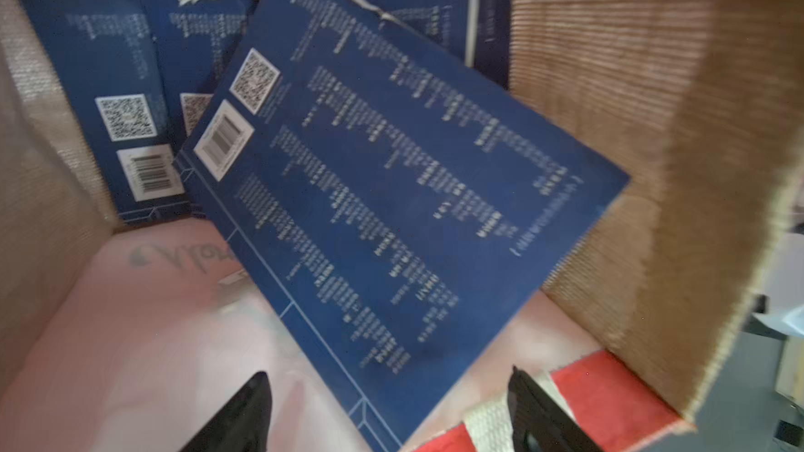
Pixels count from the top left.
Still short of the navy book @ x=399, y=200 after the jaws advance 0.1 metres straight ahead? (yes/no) No.
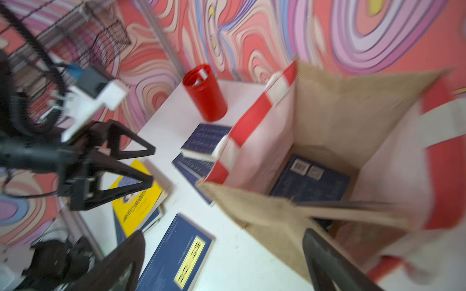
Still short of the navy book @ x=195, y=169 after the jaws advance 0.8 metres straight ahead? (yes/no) No.
